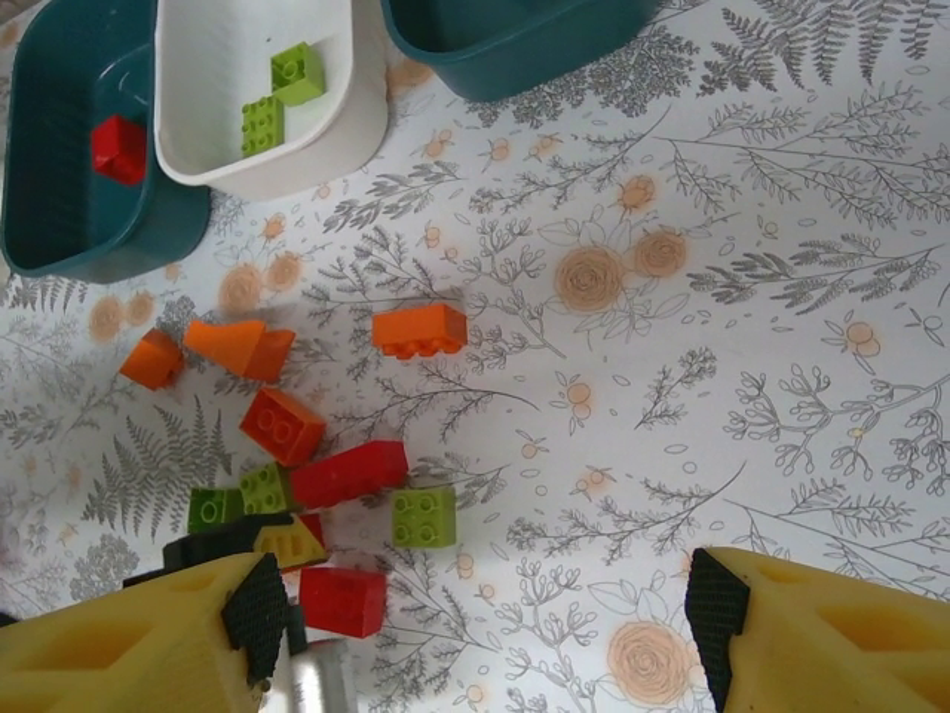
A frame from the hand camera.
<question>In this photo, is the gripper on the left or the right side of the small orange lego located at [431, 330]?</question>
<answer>Right</answer>
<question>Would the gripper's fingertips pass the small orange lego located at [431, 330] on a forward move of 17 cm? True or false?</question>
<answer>False</answer>
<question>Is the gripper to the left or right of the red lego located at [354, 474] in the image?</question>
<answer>Right</answer>
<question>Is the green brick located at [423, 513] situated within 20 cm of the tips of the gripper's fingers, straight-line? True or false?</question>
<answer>False</answer>
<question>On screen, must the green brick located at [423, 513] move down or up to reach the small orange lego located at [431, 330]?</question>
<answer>Up</answer>
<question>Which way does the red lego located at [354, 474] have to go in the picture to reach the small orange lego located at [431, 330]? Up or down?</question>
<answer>Up</answer>
